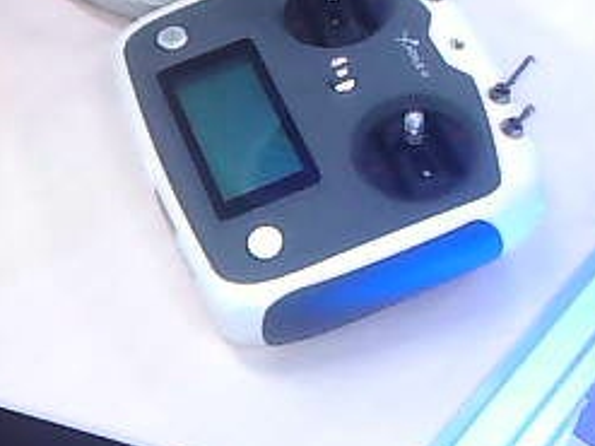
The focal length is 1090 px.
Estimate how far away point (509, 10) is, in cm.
57.2
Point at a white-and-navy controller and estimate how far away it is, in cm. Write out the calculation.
Position in the image: (338, 150)
Edges: (162, 202), (495, 68)
Size in the image = √((495 - 162)² + (202 - 68)²) = 359 px
True size ≈ 14.9 cm
Depth = focal length · true size / size in the image = 1090 · 14.9 / 359 = 45.2 cm
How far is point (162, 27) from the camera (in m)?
0.486
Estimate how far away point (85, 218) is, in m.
0.475
